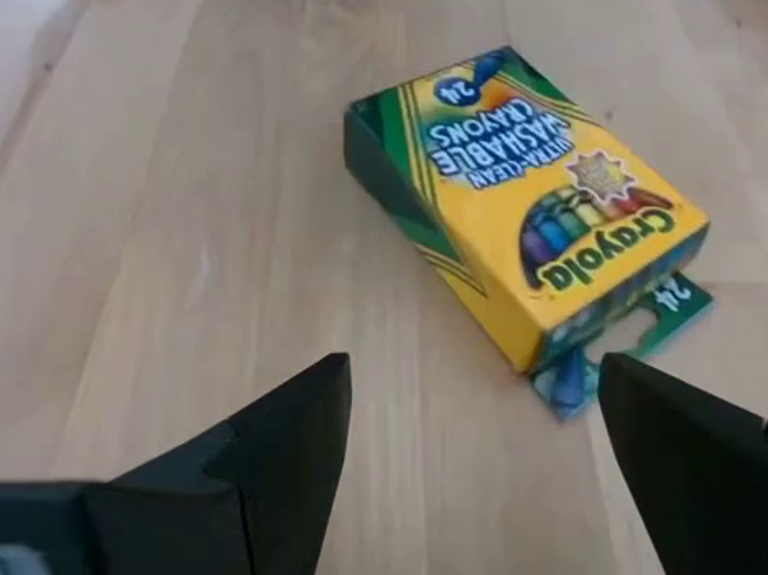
Question: Width of the crayon box seen at column 546, row 222 greater than 4.2 cm? Write 1 for yes and 0 for no.
Answer: 1

Question: Let me know the depth of the crayon box seen at column 546, row 222. (in centimetres)
Answer: 15.1 cm

